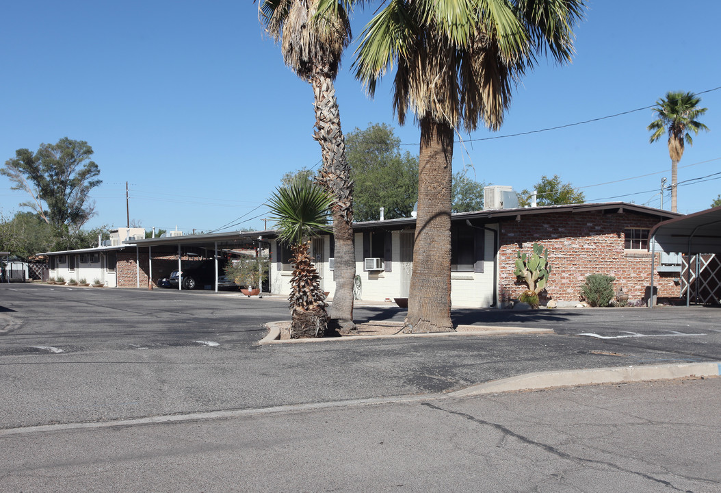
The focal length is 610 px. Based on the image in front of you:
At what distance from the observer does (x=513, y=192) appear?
23.2m

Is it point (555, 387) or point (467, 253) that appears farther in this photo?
point (467, 253)

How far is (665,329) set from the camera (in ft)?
44.5

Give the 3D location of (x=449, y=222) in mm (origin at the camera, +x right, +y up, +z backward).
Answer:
(1775, 473, -12141)

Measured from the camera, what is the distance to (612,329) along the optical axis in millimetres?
13375

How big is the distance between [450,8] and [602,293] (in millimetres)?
13665

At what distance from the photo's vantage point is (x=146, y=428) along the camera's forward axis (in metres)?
5.70

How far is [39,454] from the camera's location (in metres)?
4.88

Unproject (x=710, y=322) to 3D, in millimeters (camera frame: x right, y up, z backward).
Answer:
(8937, -1931, -15477)

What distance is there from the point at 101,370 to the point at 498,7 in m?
8.68

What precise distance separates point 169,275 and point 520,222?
26.4 m

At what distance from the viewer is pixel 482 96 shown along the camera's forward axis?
11.9 meters

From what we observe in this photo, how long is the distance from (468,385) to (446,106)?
607cm

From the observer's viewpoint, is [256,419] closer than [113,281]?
Yes

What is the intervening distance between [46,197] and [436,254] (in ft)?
220

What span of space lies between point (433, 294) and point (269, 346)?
11.9 feet

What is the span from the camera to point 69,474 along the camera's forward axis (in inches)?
175

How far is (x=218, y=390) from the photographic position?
7.07 meters

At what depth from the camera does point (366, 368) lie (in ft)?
27.5

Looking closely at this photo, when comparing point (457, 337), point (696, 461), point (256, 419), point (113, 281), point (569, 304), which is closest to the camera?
point (696, 461)

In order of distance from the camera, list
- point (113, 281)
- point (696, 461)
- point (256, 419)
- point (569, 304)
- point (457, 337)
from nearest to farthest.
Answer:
1. point (696, 461)
2. point (256, 419)
3. point (457, 337)
4. point (569, 304)
5. point (113, 281)

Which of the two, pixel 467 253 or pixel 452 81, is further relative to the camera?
pixel 467 253

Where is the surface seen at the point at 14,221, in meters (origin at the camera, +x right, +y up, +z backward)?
(-36.11, 2.60, -63.16)
